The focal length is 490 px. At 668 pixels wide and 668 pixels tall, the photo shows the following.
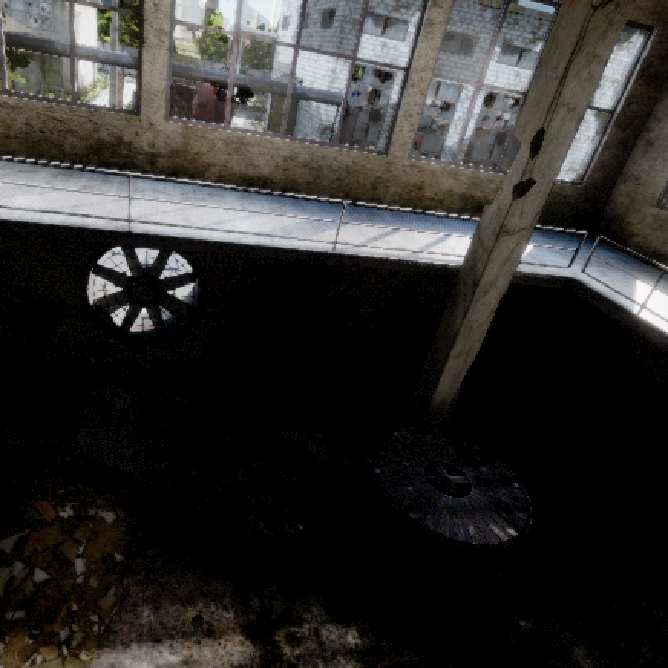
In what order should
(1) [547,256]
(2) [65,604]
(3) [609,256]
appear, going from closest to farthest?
(2) [65,604] < (1) [547,256] < (3) [609,256]

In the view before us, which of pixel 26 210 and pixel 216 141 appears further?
pixel 216 141

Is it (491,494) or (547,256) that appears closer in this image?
(491,494)

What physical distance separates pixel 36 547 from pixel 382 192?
24.6 ft

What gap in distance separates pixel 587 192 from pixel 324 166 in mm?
5348

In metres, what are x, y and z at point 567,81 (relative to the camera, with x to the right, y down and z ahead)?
(2.45, -2.70, 5.55)

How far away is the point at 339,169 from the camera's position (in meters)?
8.42

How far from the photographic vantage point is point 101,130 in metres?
7.03

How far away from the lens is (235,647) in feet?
18.9

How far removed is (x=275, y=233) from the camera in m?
6.58

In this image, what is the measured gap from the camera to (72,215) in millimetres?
5248

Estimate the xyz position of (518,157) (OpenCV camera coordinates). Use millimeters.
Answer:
(2125, -2088, 6053)

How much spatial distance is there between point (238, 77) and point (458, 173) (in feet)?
60.1

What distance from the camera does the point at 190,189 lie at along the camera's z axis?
7.61 m

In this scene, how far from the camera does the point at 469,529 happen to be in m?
5.97

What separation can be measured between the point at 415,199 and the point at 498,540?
580cm

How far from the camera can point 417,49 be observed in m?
7.82

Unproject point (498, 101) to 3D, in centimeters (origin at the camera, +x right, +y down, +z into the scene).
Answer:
(1583, -2289, 5037)

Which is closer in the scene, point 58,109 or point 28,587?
point 28,587

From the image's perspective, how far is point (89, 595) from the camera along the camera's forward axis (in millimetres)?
5707

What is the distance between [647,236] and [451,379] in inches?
200

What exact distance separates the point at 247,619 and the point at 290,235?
16.4ft

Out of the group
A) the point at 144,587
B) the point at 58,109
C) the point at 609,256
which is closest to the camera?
the point at 144,587
